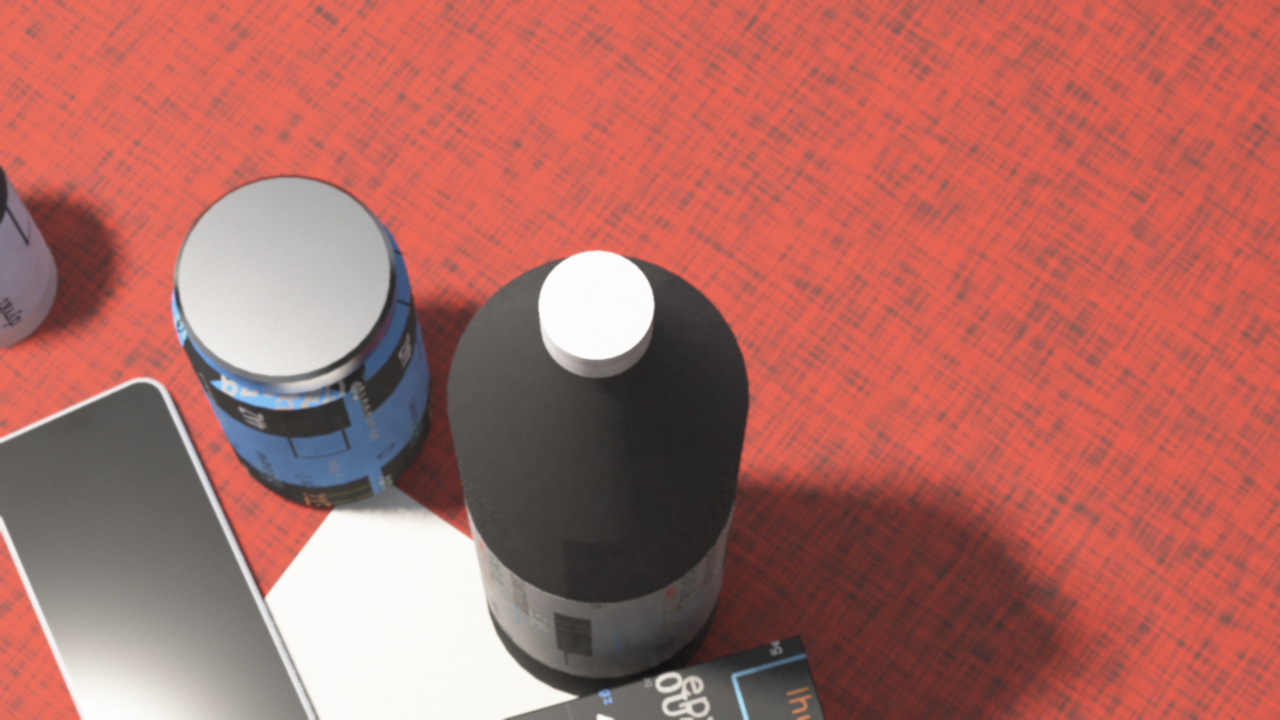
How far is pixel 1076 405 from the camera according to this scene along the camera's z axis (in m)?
1.021

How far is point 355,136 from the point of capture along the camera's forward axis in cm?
105.4

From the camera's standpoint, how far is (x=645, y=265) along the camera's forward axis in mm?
780

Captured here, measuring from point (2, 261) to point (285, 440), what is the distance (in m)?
0.133

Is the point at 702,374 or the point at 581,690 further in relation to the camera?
the point at 581,690

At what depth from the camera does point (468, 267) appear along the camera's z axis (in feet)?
3.401

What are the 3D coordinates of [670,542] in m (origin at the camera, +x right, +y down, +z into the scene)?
(0.009, 0.054, 0.785)

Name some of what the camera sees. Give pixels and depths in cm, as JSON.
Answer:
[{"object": "bottle", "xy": [599, 465], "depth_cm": 74.0}]

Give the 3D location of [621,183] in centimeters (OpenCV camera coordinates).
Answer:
(-0.7, -6.9, 104.8)

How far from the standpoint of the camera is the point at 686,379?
741mm

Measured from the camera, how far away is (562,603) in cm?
84.2

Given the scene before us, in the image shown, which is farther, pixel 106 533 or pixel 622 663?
pixel 106 533

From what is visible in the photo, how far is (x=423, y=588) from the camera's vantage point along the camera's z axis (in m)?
0.995

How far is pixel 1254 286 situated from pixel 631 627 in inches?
12.36

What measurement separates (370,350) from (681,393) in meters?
0.170

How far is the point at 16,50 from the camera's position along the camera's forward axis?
1.064 m

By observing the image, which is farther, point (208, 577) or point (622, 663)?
point (208, 577)

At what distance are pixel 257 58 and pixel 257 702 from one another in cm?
26.2
